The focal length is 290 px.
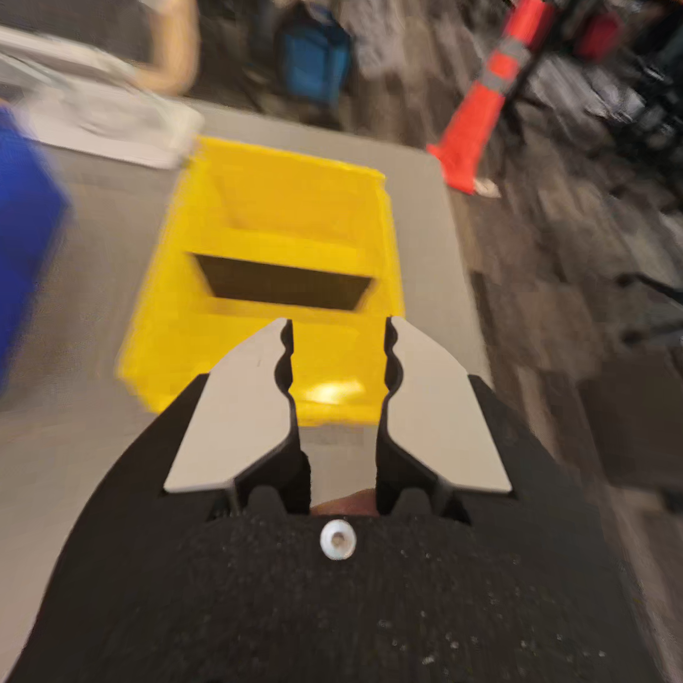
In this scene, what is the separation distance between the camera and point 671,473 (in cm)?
89.0

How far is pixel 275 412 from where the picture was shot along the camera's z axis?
0.078 m

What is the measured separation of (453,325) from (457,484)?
369 mm

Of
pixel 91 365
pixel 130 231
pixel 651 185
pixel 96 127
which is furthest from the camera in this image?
pixel 651 185

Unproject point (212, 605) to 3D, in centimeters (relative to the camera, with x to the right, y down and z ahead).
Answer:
(-1.9, 3.9, 4.2)

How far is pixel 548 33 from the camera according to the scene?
184.2cm

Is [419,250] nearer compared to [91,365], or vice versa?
[91,365]

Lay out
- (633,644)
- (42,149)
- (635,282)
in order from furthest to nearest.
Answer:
1. (635,282)
2. (42,149)
3. (633,644)

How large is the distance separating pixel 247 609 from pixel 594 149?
3355 mm

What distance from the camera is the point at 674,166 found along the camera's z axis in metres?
2.209

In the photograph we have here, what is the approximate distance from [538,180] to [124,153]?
2.327 m

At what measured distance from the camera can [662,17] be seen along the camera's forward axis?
304.6 cm

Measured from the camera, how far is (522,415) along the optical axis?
44.15 inches

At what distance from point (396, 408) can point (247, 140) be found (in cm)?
57.8

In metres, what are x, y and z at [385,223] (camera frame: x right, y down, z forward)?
(0.049, -0.131, 0.317)

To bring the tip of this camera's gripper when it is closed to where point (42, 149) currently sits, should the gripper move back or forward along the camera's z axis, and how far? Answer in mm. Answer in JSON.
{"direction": "forward", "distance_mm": 258}

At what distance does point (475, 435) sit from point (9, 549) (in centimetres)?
36.0

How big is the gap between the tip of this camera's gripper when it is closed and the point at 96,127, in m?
0.557

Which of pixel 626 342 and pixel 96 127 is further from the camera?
pixel 626 342

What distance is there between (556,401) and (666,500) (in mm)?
486

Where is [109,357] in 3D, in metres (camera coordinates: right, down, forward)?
(-0.244, 0.017, 0.301)

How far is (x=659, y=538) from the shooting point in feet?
3.275

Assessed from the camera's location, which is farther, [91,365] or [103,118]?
[103,118]

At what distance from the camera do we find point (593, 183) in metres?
2.013

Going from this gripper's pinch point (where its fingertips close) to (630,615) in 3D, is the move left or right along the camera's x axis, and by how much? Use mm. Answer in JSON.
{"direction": "right", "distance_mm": 46}

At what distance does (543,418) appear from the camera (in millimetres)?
1132

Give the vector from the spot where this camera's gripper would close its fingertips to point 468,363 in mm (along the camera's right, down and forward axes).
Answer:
(169, 39, 235)
